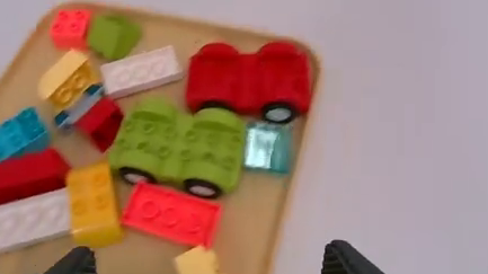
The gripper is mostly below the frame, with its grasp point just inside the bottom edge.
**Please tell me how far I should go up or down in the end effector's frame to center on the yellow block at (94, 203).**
12.0 cm down.

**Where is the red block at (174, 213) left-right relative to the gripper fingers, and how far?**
2.4 cm left.

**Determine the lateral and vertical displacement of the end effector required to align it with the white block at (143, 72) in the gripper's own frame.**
5.4 cm left, 6.3 cm down.

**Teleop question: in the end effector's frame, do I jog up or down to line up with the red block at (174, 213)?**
Down.

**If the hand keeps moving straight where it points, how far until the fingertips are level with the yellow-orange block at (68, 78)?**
26.1 cm.

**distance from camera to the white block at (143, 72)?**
36.9 cm.

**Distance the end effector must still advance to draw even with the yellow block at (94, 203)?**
17.3 cm.

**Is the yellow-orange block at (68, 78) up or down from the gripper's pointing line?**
Down.

